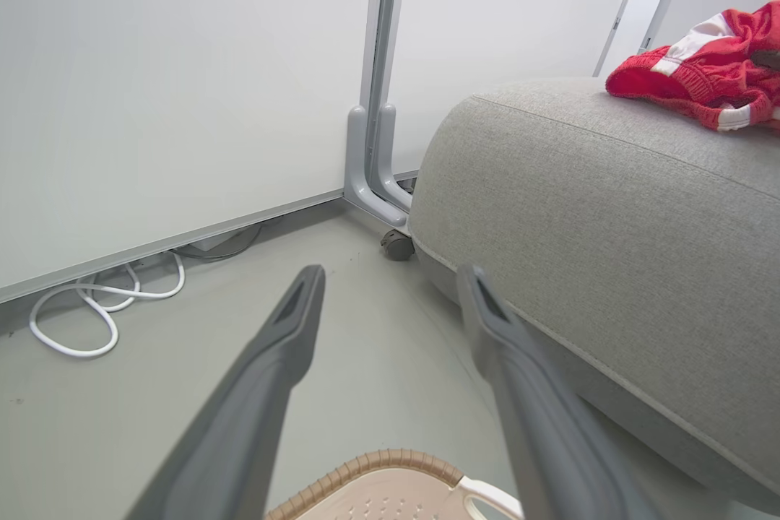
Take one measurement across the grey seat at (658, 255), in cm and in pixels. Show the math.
Actual size ~ 33.0 cm
Opposite edges: (624, 427), (686, 118)
Apparent size = sqrt((686 - 624)**2 + (427 - 118)**2) = 315 px
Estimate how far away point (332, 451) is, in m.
0.385
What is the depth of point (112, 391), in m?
0.400
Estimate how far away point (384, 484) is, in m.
0.246
